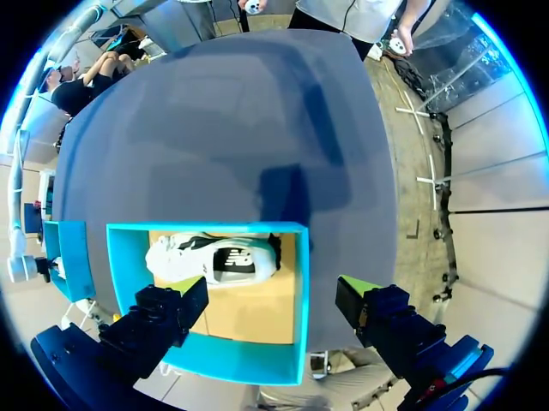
<question>Quick one: depth of point (248, 144)? [inches] Roughly is fine.</question>
<answer>15 inches</answer>
<question>Looking at this photo, is point (199, 190) or point (304, 266) farther from where the picture was taken?</question>
<answer>point (199, 190)</answer>
<question>So how far away from us is point (406, 152) in this picture? [inches] Roughly is fine.</question>
<answer>43 inches</answer>
